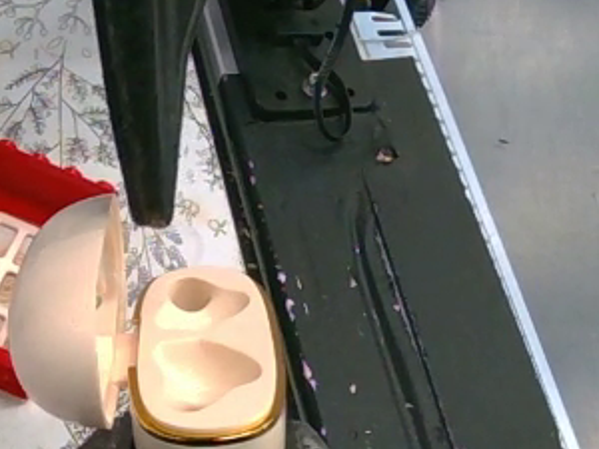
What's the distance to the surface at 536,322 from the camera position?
approximately 45 centimeters
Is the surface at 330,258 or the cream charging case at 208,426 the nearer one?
the cream charging case at 208,426
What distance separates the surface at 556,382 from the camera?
approximately 44 centimeters
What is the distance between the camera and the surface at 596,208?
approximately 51 centimeters
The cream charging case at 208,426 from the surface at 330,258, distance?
approximately 33 centimeters
